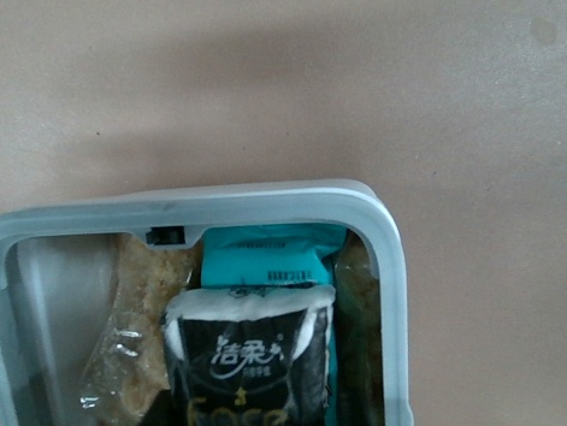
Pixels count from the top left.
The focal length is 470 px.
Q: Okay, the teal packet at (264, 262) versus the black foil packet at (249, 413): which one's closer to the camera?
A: the black foil packet
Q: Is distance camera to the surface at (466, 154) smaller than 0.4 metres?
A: yes
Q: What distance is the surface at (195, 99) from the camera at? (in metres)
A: 0.259 metres
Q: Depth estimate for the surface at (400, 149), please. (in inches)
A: 9.8 inches
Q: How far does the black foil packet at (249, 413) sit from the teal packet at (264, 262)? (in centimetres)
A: 5.0 centimetres
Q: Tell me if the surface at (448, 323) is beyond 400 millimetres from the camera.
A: no
